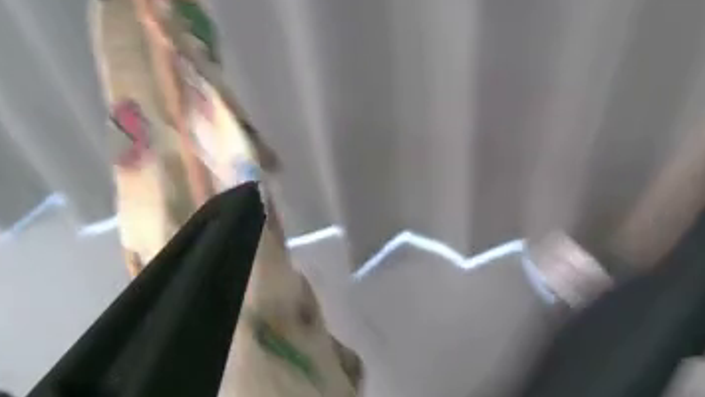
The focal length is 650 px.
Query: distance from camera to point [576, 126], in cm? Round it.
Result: ~98 cm
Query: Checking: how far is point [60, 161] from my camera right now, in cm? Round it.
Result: ~136 cm
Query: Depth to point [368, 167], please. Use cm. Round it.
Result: ~118 cm
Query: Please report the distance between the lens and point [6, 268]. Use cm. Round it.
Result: ~145 cm
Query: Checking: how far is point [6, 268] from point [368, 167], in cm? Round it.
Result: ~82 cm
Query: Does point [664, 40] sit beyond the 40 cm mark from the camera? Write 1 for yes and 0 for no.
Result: 1
